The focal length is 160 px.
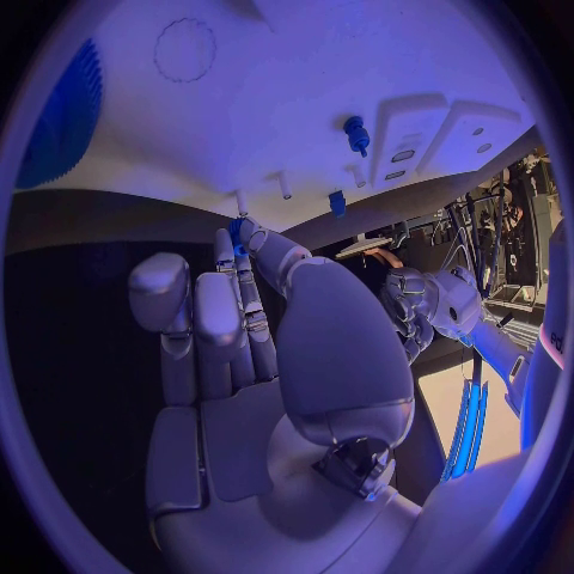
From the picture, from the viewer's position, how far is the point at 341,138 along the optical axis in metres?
0.094

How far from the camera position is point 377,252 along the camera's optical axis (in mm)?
1402

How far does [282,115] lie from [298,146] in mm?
30

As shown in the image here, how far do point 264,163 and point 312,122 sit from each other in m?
0.043

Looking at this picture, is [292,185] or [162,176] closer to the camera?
[162,176]

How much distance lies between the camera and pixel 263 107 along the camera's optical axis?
0.203 ft

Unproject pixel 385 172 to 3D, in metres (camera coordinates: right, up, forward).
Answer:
(0.108, 0.096, 0.133)

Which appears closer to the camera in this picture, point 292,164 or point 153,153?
point 153,153

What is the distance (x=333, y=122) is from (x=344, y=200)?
11.1 centimetres

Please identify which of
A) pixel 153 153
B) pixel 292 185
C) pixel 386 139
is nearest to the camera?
pixel 153 153

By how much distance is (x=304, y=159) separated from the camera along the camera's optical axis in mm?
113

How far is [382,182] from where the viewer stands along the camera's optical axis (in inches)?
6.01

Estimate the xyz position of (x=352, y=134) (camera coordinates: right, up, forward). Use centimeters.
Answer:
(4.5, 7.9, 8.1)

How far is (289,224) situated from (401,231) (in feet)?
4.159

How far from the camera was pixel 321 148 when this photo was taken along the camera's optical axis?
10.3 centimetres

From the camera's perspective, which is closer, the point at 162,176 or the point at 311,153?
the point at 162,176

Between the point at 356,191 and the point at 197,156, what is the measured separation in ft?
0.626

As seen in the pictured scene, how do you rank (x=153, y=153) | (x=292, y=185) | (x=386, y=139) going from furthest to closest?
(x=292, y=185), (x=386, y=139), (x=153, y=153)

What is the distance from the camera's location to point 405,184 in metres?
0.181

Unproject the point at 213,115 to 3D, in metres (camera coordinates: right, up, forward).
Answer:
(-0.034, 0.067, 0.057)

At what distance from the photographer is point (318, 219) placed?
0.282 m

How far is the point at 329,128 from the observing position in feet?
0.276
